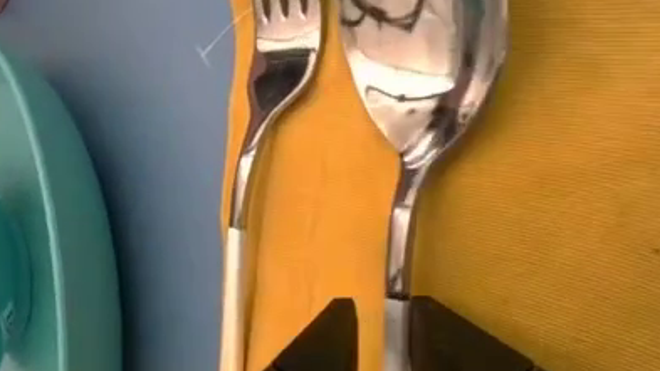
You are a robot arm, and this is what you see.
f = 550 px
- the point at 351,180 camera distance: 12.2 cm
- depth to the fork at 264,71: 13.6 cm
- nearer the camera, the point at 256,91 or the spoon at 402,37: the spoon at 402,37
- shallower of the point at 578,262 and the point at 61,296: the point at 578,262
